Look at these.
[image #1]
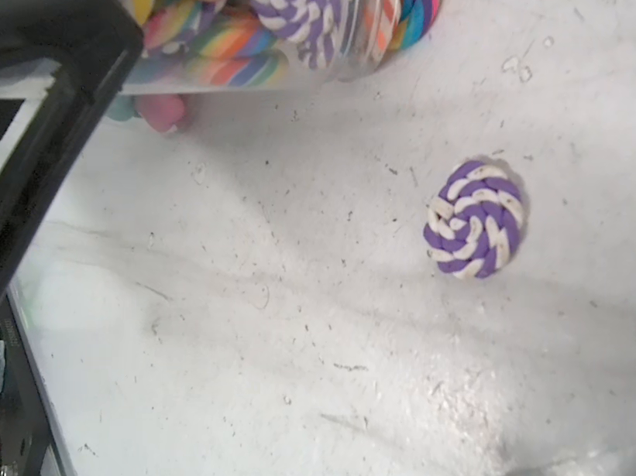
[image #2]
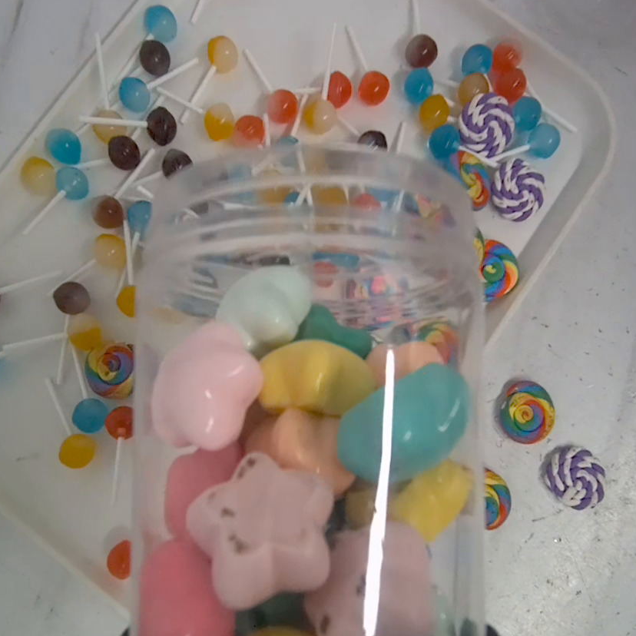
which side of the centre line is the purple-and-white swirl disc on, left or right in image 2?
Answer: right
